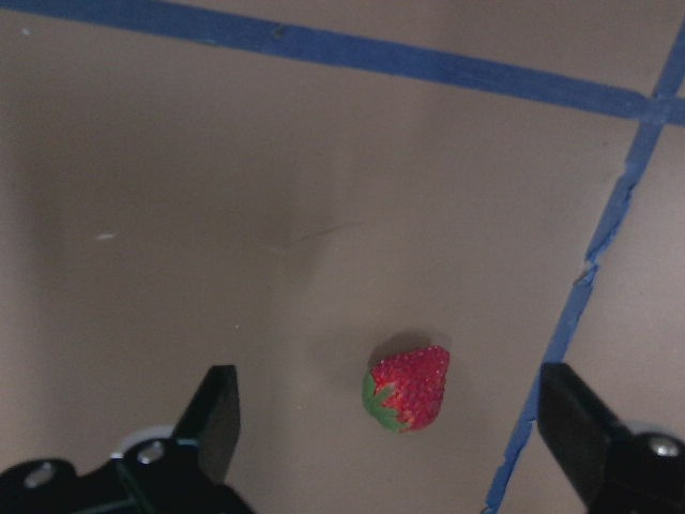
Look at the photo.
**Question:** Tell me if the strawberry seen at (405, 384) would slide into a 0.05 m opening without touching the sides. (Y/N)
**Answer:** Y

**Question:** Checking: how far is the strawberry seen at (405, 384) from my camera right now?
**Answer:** approximately 18.8 cm

